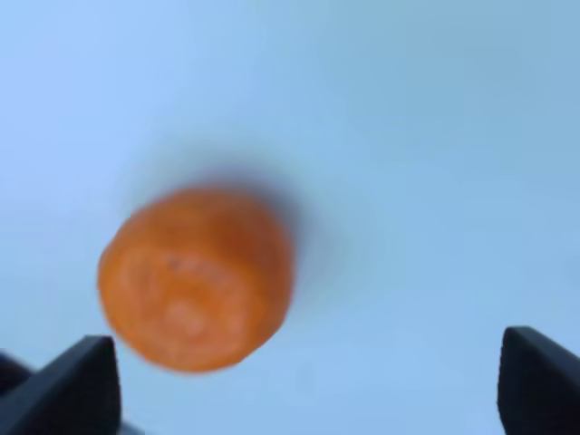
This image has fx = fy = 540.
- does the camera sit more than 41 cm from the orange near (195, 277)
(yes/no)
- no
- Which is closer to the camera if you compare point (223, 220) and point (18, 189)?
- point (223, 220)
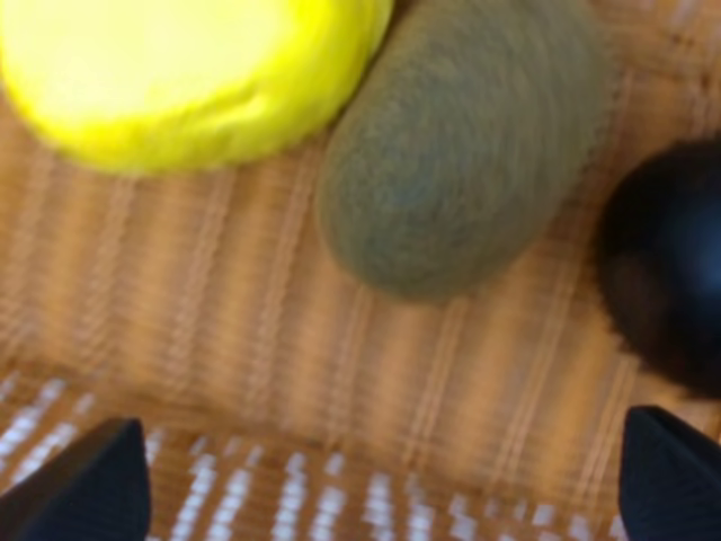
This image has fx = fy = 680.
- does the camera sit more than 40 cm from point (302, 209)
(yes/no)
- no
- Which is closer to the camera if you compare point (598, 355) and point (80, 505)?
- point (80, 505)
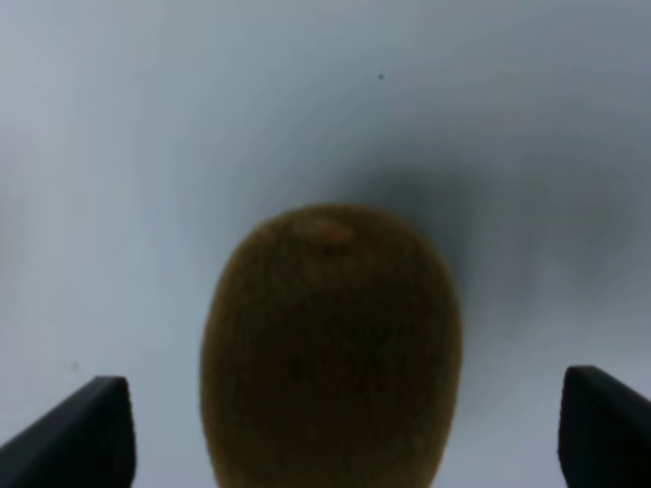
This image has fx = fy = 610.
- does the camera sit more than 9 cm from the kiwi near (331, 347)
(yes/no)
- yes
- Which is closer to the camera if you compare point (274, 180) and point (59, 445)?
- point (59, 445)
